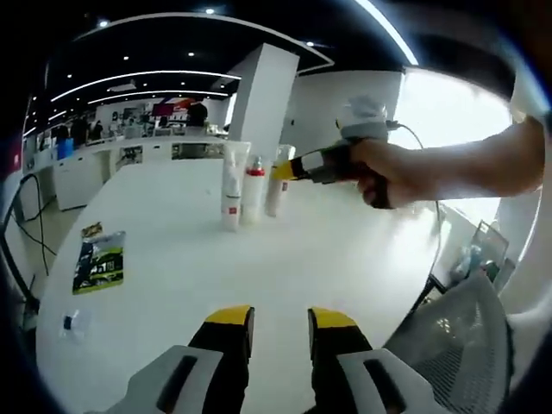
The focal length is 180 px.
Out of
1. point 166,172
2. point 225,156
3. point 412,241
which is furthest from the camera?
point 166,172

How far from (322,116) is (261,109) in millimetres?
1054

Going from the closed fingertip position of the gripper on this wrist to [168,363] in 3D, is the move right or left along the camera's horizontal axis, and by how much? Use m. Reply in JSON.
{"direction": "left", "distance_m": 0.042}

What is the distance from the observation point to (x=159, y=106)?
10.357 ft

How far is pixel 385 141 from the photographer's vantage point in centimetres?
18.5

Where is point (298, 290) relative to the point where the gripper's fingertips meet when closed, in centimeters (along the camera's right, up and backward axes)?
(2.9, -5.3, -15.6)

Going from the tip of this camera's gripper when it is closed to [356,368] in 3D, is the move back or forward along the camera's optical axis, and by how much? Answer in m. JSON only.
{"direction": "back", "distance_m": 0.076}

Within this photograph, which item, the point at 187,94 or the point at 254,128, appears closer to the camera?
the point at 254,128

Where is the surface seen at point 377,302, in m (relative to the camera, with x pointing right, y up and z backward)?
(0.172, -0.138, -0.279)

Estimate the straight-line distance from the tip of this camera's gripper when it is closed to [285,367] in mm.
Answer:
119

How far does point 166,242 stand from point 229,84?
19.864 ft

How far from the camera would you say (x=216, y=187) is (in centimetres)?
60.5

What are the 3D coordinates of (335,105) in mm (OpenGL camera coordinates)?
(864, 1981, -2445)

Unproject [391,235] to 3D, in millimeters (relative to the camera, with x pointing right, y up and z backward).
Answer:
(385, -32, -567)

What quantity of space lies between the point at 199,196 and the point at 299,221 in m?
0.313

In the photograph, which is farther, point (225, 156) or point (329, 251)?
point (329, 251)

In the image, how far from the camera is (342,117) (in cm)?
20.3

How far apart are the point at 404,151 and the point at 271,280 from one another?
0.876ft

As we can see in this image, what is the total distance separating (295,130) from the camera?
10.437 ft

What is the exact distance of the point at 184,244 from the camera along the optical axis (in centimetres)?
31.3

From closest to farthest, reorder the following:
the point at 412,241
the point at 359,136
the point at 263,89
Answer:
the point at 359,136 < the point at 412,241 < the point at 263,89

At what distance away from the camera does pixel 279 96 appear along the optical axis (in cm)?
233.5

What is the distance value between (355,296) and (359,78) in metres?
3.181

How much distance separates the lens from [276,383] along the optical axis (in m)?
0.144

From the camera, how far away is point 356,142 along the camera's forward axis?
0.639 ft

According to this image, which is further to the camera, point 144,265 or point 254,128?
point 254,128

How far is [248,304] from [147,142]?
2519 millimetres
